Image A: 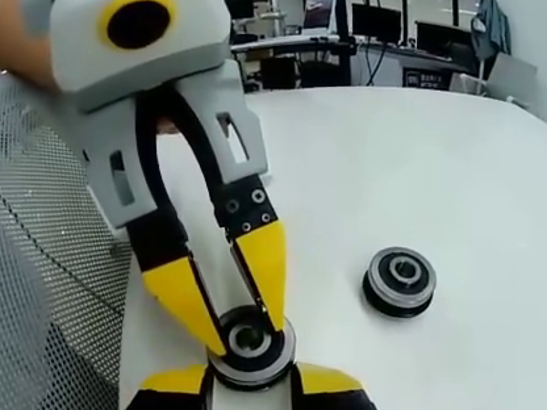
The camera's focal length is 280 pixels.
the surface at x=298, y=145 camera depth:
0.323 metres.
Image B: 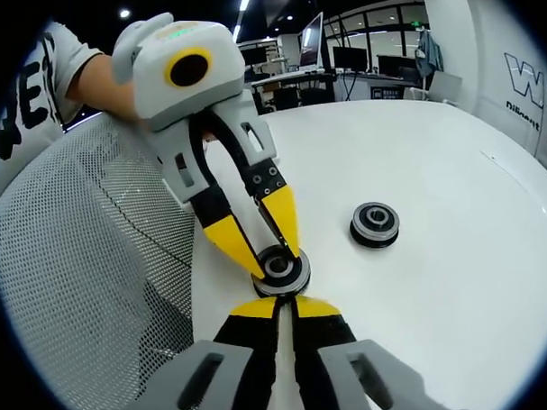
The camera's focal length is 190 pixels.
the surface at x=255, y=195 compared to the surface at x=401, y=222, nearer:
The surface at x=255, y=195.
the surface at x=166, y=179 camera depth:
0.108 metres.
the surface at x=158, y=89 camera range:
0.066 metres.
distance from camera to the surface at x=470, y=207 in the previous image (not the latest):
0.215 metres.
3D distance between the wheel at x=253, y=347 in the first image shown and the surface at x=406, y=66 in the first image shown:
2.156 metres.
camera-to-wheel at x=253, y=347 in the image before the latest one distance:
0.109 metres.
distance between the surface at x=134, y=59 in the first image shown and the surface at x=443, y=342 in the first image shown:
0.190 metres.
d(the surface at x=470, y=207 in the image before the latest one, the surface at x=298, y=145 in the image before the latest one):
0.202 metres.
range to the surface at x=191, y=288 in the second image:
0.143 metres.
